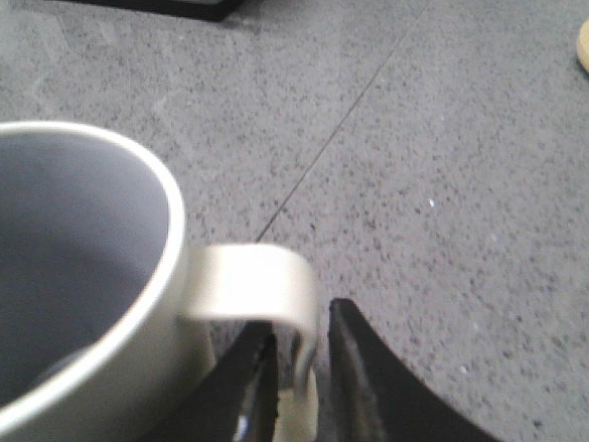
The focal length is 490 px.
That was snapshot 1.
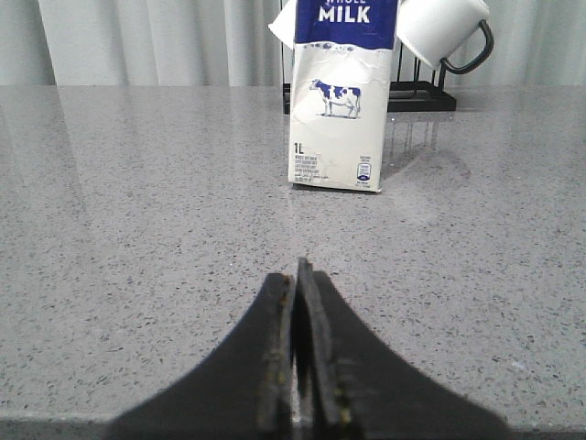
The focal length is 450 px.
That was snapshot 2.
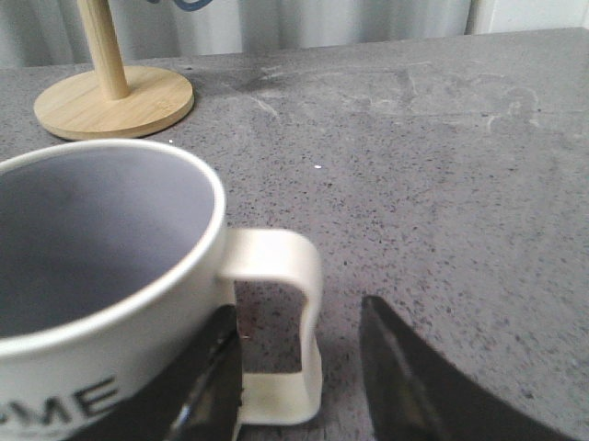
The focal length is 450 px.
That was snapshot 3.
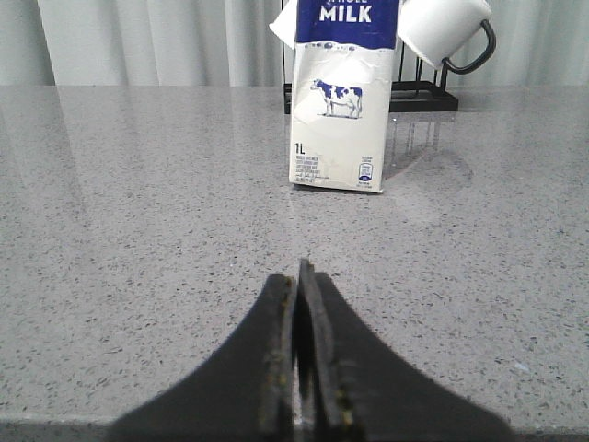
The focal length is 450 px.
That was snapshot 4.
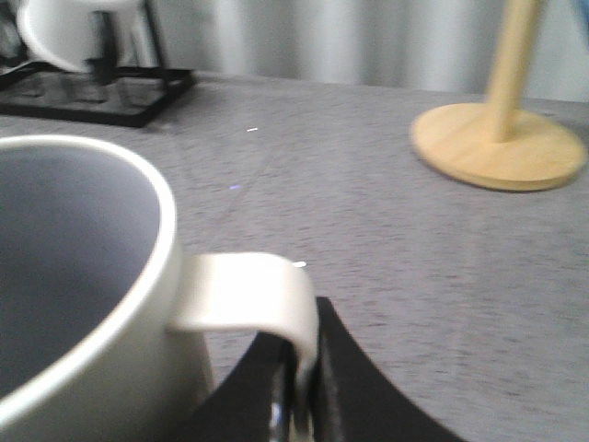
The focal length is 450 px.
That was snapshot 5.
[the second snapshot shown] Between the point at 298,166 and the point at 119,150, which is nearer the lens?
the point at 298,166
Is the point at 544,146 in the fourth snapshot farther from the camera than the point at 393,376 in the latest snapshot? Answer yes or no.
yes
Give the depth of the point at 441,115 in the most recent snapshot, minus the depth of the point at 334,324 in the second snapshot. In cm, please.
32.5 centimeters
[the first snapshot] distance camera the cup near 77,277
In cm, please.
14.7 centimeters
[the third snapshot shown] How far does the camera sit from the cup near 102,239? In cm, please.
15.6 centimeters
